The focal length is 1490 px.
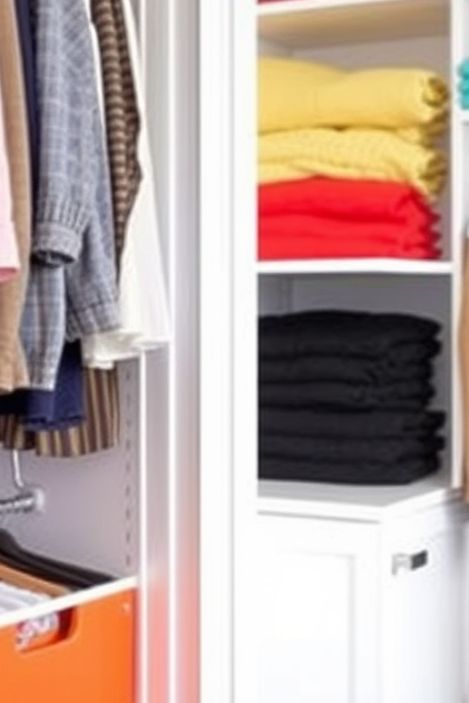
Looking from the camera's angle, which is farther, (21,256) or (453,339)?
(453,339)

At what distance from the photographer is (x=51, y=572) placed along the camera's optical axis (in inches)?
88.6

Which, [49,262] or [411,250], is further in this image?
[411,250]

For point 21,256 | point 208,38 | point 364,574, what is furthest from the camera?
point 364,574

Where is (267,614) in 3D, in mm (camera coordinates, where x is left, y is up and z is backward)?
(-64, -508, -2890)

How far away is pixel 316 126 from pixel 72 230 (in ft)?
4.52

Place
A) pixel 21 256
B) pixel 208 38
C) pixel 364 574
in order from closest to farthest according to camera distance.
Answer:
pixel 21 256 < pixel 208 38 < pixel 364 574

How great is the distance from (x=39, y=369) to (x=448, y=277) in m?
1.72

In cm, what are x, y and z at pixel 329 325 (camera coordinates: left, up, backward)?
(-20, 5, -312)

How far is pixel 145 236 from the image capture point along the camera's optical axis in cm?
212

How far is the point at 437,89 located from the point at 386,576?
104 centimetres

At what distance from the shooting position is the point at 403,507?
2.86m

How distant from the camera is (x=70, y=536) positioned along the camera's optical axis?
2.33 m

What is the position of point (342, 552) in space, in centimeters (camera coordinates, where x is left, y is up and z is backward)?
(-20, -38, -281)

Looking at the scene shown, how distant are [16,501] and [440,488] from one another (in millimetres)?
1089

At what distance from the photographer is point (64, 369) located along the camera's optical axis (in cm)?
205

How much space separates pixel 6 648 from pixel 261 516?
979mm

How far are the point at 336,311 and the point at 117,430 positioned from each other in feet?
3.63

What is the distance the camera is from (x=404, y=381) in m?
3.11

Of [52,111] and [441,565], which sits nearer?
[52,111]

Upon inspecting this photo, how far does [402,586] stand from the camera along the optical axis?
9.45ft

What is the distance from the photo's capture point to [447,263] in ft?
10.5

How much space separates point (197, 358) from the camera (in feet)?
7.36
